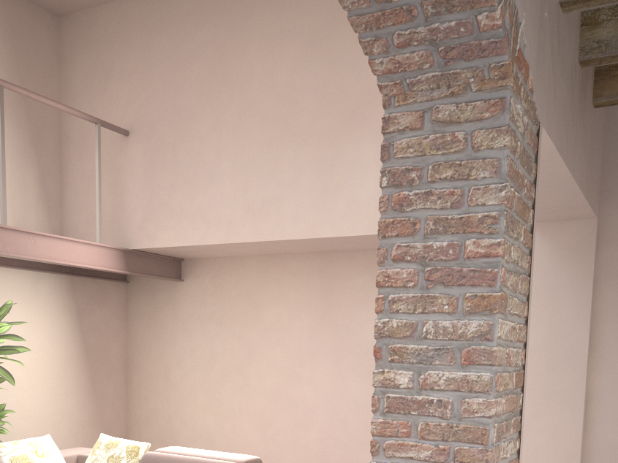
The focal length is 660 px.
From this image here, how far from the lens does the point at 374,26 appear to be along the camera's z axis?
6.70 ft

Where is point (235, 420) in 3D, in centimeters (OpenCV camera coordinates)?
(-68, 168, 587)

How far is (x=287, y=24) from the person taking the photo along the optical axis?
17.5 feet

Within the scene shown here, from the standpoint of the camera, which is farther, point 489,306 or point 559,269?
point 559,269

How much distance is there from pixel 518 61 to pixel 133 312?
5249 mm

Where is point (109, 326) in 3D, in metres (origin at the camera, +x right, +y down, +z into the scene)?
(-1.94, 0.91, 6.47)

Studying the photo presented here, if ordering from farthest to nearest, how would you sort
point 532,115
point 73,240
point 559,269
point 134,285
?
point 134,285 > point 73,240 > point 559,269 > point 532,115

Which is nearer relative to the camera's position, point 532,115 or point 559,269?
point 532,115

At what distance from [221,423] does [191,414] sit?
362 mm

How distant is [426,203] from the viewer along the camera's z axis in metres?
2.11

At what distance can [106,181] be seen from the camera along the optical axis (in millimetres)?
6058

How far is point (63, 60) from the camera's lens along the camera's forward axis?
647 cm

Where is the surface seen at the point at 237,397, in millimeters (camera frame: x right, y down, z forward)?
(-658, 1476, 5900)

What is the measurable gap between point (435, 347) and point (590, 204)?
2.06 metres

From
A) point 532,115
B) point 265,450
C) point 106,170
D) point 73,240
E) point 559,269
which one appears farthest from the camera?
point 106,170

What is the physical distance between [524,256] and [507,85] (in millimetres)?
530

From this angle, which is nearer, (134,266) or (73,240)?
(73,240)

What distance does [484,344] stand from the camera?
195cm

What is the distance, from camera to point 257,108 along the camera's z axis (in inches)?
212

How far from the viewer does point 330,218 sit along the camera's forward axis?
493cm

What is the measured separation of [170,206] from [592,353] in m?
3.45

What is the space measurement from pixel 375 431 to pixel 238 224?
11.2 feet

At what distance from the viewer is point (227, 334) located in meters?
6.05
